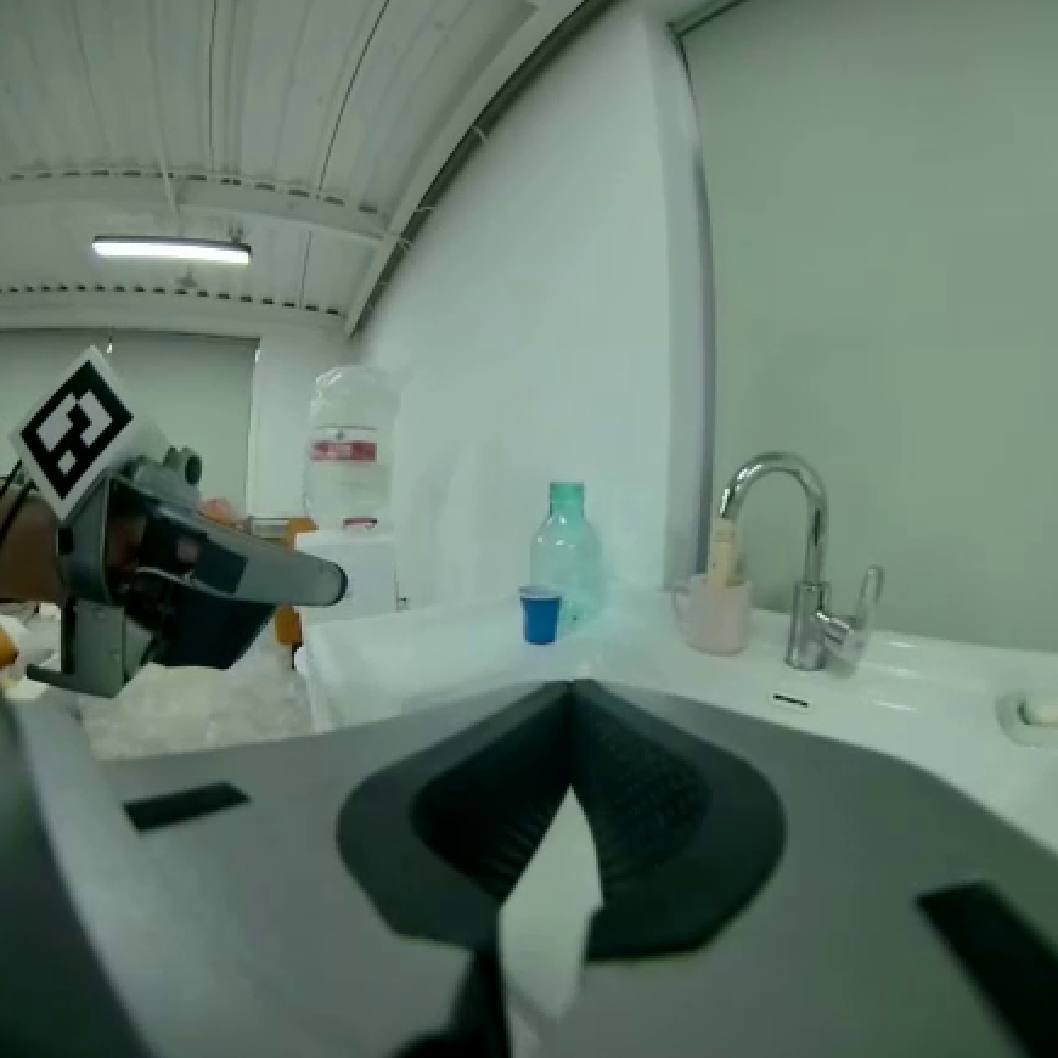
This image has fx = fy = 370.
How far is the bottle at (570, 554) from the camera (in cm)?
65.5
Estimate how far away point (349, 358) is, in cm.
366.8
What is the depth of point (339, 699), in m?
0.309
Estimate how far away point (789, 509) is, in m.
0.586
